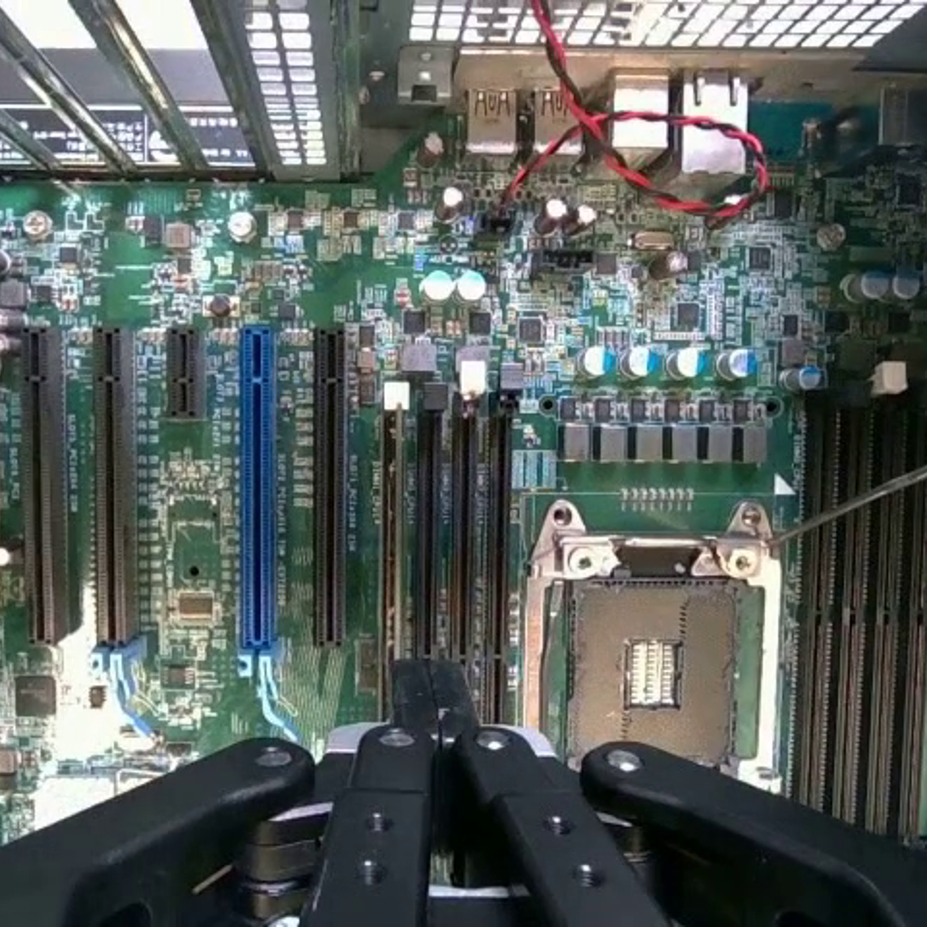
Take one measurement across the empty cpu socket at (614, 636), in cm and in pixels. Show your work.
Physical size: about 7.4 cm
Edge pixels: (524, 630), (765, 646)
Apparent size = sqrt((765 - 524)^2 + (646 - 630)^2) = 242 px
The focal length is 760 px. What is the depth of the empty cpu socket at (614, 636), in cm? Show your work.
Distance = focal length * physical size / apparent size = 760 * 7.4 / 242 = 23.2 cm
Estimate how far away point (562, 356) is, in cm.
22.3
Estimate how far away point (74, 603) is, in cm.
22.4
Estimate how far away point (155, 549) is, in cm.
22.5
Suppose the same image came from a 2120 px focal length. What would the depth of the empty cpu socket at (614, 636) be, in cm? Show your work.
Distance = focal length * physical size / apparent size = 2120 * 7.4 / 242 = 64.8 cm
